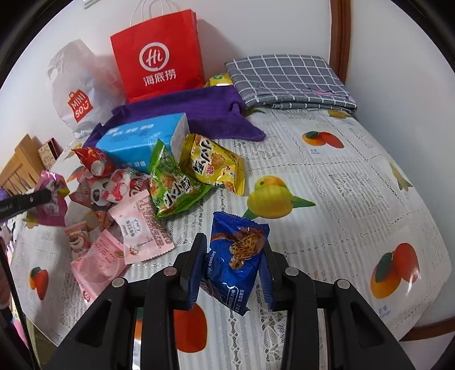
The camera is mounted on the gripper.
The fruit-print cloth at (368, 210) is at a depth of 16.9 centimeters.
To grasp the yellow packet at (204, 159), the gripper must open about 4.6 centimeters.
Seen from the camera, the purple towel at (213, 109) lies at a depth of 35.6 centimeters.
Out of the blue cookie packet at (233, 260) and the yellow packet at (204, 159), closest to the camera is the blue cookie packet.
